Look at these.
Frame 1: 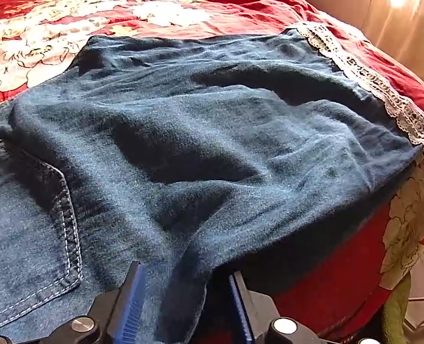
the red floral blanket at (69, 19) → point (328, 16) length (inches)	19.7
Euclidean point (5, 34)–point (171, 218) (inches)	13.5
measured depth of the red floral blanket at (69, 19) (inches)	12.2
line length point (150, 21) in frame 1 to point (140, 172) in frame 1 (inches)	10.4
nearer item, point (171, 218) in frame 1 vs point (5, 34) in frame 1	point (171, 218) in frame 1
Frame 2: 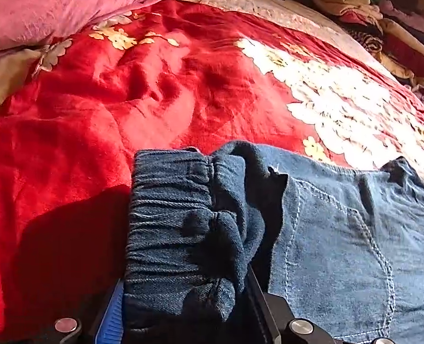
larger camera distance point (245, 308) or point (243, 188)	point (243, 188)
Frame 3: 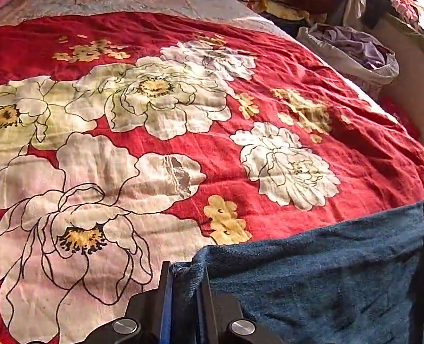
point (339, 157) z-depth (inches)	12.4
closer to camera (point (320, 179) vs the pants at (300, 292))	pants at (300, 292)
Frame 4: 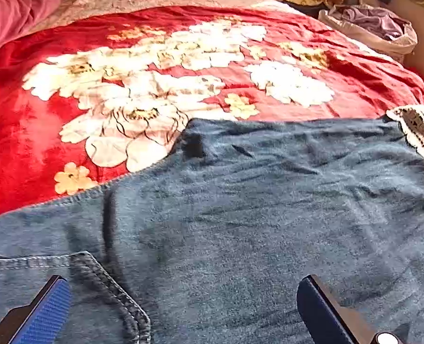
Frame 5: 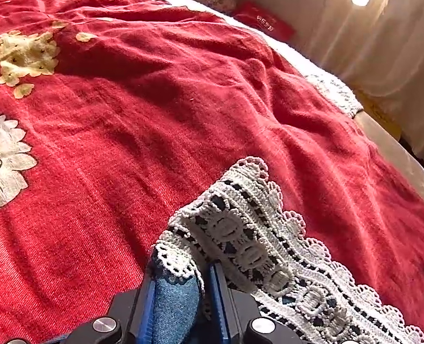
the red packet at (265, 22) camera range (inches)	52.8
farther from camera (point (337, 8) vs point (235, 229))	point (337, 8)
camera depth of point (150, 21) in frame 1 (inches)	12.9
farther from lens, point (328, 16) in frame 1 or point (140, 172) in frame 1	point (328, 16) in frame 1
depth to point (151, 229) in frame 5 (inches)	5.0
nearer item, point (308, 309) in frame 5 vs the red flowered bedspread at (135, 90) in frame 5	point (308, 309) in frame 5
